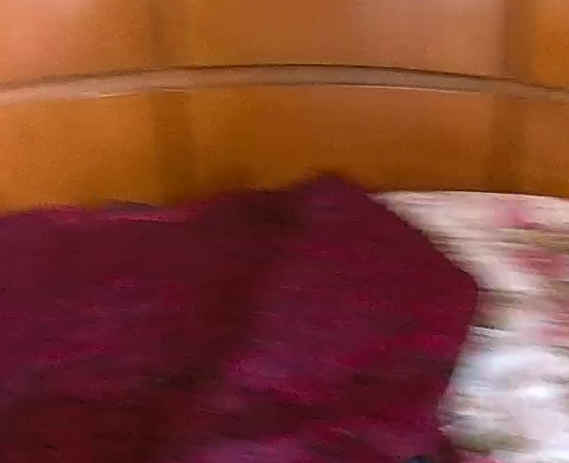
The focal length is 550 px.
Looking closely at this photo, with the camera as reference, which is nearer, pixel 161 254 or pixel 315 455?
pixel 315 455

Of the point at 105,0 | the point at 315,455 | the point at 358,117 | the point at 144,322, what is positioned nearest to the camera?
the point at 315,455

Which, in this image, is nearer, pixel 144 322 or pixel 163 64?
pixel 144 322

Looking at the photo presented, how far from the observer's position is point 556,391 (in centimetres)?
29.9

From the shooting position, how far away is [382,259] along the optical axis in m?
0.334

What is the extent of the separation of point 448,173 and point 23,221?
1.499 ft

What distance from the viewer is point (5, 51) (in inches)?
18.86

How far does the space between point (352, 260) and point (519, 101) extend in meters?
0.384

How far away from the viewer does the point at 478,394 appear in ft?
0.967

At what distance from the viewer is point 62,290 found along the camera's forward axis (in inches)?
13.47

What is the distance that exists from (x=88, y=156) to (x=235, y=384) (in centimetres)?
38.1

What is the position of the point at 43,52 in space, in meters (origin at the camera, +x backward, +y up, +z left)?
(-0.487, 0.187, 0.230)

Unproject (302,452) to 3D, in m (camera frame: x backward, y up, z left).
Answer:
(-0.205, -0.087, -0.010)

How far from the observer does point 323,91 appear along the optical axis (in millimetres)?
549

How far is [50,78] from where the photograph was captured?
1.640 feet

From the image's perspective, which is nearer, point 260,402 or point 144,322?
point 260,402

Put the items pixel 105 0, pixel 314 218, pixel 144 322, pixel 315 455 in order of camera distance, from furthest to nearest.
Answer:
pixel 105 0, pixel 314 218, pixel 144 322, pixel 315 455

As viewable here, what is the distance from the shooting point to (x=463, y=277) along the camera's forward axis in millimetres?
322

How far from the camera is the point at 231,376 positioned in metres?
0.243

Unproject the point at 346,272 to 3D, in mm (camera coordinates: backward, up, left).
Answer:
(-320, -23, -37)

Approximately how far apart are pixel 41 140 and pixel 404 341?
42.8 cm

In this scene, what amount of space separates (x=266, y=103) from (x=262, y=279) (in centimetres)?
25.9

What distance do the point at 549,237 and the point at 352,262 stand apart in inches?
11.16
